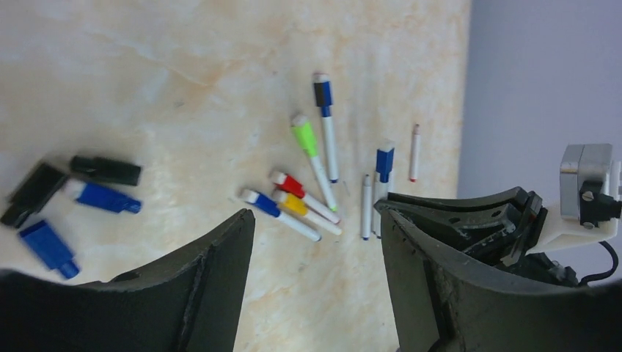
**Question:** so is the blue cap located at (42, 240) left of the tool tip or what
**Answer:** Yes

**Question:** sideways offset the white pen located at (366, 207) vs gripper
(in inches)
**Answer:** 2.5 in right

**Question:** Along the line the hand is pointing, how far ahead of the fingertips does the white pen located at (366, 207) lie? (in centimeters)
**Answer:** 14.5 cm

